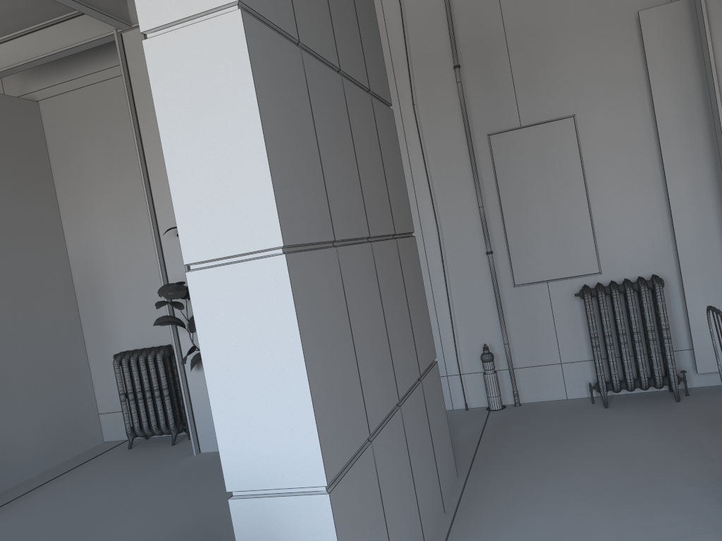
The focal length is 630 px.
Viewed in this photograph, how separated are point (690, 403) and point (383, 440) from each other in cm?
309

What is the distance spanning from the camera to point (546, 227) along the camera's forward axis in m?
5.28

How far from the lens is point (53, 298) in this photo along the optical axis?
6495 mm

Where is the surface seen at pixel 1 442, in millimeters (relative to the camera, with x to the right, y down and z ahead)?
(-3251, 1551, 5648)

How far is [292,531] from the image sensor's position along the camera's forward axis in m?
2.16

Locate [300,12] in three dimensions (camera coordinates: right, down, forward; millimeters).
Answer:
(-252, -1078, 2609)

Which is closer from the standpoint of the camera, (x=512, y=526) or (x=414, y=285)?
(x=512, y=526)

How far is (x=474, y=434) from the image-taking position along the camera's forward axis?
4.87 meters

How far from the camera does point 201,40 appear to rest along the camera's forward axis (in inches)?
82.9

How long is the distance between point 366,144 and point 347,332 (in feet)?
3.82

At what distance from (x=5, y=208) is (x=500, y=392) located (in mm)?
5016

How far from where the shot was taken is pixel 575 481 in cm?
368

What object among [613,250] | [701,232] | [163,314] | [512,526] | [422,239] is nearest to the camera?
[512,526]

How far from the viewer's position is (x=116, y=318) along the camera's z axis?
21.8 feet

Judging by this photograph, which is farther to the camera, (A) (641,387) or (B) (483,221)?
(B) (483,221)

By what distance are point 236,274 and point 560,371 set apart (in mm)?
3950

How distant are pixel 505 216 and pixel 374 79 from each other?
7.18 ft

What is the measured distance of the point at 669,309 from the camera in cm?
506

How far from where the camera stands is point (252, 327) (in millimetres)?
2136

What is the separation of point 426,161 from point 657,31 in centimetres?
204

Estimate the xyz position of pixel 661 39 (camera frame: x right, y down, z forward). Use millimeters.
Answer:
(2288, -1761, 4768)

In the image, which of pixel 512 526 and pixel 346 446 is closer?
pixel 346 446

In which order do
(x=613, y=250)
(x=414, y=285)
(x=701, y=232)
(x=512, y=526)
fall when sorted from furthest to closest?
(x=613, y=250), (x=701, y=232), (x=414, y=285), (x=512, y=526)
